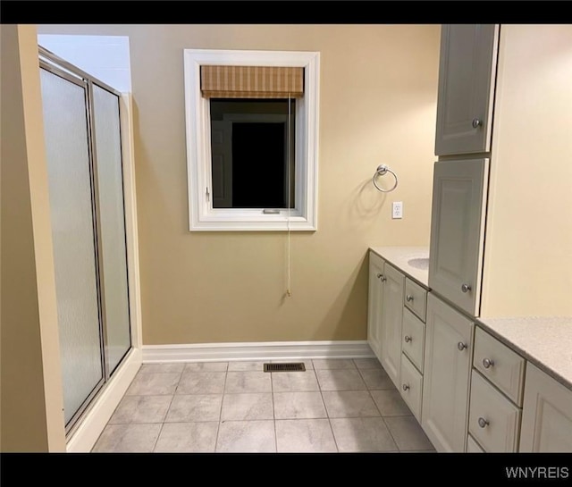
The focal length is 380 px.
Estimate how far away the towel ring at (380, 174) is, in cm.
274.0
